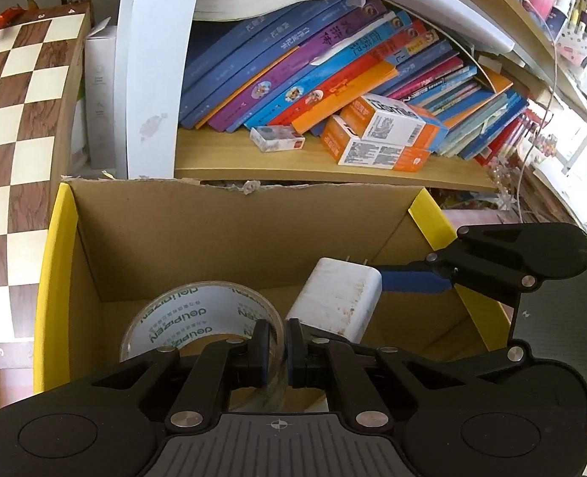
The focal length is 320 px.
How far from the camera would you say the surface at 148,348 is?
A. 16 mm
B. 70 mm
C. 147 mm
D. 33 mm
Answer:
C
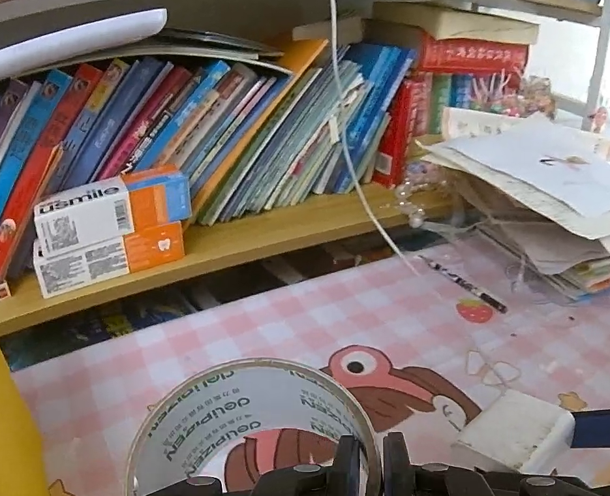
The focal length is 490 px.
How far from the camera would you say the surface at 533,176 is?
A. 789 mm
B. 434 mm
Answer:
B
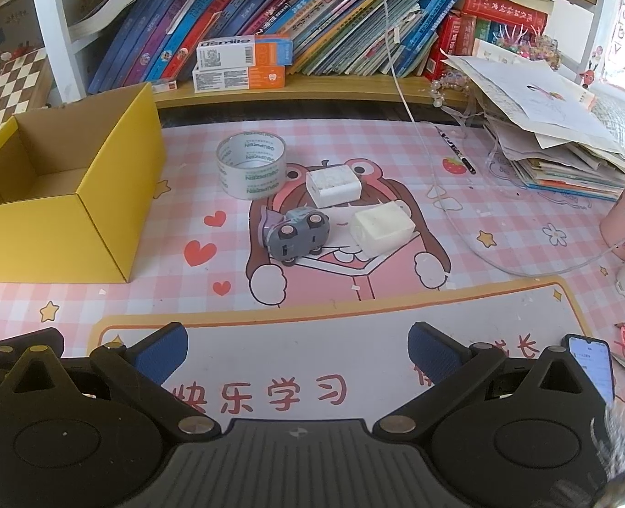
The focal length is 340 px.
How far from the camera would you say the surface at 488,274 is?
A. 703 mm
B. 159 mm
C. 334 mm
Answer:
C
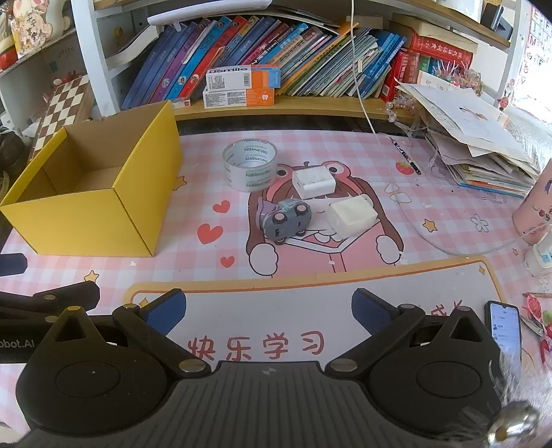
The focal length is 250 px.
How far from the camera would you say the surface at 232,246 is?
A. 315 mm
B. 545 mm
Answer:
A
